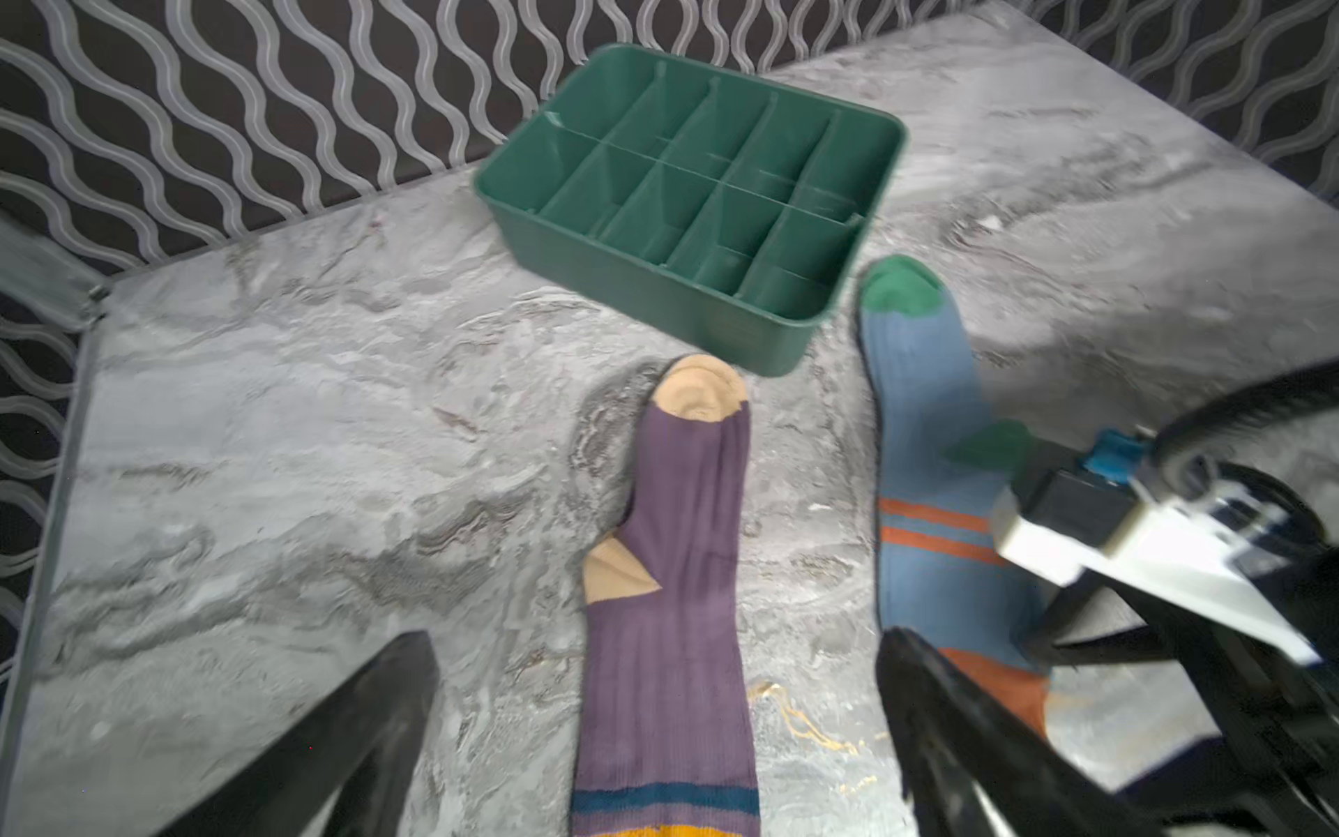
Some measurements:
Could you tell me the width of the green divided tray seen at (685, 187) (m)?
0.304 m
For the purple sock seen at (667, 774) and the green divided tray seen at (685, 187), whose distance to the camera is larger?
The green divided tray
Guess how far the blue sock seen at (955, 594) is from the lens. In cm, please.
29.9 cm
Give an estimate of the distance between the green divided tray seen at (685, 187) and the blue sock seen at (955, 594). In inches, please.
13.8 in
